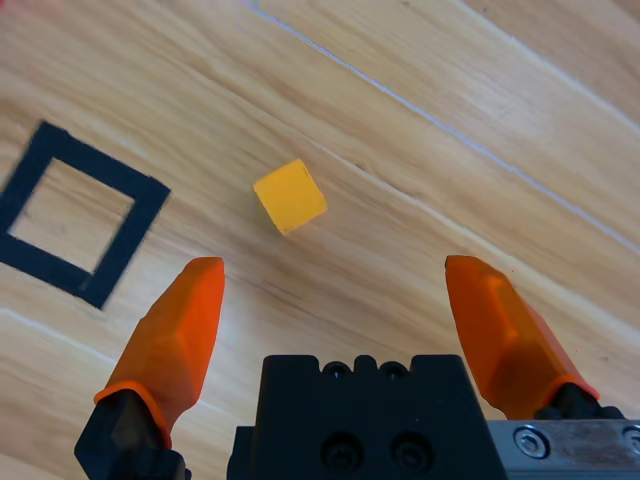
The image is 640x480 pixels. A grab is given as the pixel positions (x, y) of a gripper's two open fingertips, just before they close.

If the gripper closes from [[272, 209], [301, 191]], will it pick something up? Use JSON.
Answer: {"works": false, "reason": "too_narrow"}

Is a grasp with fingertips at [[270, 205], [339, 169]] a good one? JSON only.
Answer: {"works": false, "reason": "finger_hits_object"}

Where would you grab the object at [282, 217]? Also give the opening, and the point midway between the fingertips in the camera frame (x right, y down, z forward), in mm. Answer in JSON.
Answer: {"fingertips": [[252, 221], [321, 181]], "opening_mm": 61, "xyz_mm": [-24, -35, 297]}

